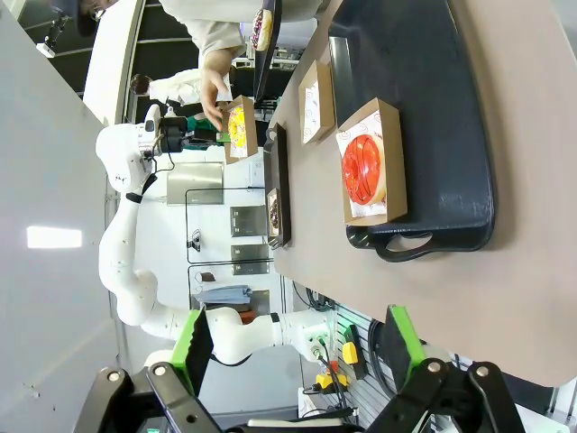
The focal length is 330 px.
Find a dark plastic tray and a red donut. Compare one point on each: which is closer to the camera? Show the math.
Dark plastic tray: at (398, 51), depth ≈ 34.6 cm
Red donut: at (363, 158), depth ≈ 39.2 cm
Depths: 34.6 < 39.2
Closer to the camera: dark plastic tray
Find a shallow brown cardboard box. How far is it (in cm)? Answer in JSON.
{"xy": [319, 71], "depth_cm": 57.3}
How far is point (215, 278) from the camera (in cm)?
423.3
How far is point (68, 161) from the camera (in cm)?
261.0
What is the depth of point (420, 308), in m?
0.340
